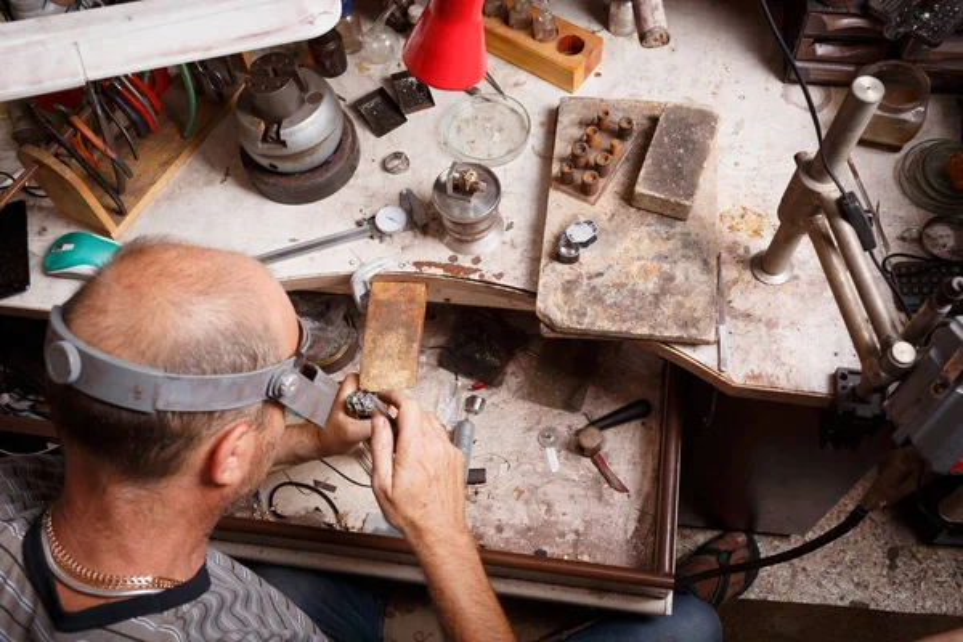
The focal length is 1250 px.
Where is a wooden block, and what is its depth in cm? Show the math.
Position in the image: (629, 251)
Endpoints: (594, 100), (649, 337)
Apparent size = √((649 - 594)² + (337 - 100)²) = 243 px
True size ≈ 28.5 cm
Depth = focal length × true size / apparent size = 1250 × 28.5 / 243 = 146.6 cm
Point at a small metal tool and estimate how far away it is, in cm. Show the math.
Position in the image: (361, 231)
Endpoints: (259, 260), (406, 215)
Apparent size = √((406 - 259)² + (260 - 215)²) = 154 px
True size ≈ 18.9 cm
Depth = focal length × true size / apparent size = 1250 × 18.9 / 154 = 153.4 cm
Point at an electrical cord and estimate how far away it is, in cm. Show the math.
Position in the image: (780, 556)
Endpoints: (676, 588), (869, 512)
Apparent size = √((869 - 676)² + (588 - 512)²) = 207 px
True size ≈ 23.6 cm
Depth = focal length × true size / apparent size = 1250 × 23.6 / 207 = 142.5 cm
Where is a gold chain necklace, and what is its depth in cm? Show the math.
Position in the image: (97, 578)
Endpoints: (44, 551), (170, 588)
Apparent size = √((170 - 44)² + (588 - 551)²) = 131 px
True size ≈ 13.0 cm
Depth = focal length × true size / apparent size = 1250 × 13.0 / 131 = 124.0 cm
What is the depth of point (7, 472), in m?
1.33
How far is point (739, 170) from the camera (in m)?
1.56
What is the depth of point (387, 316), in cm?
149.0
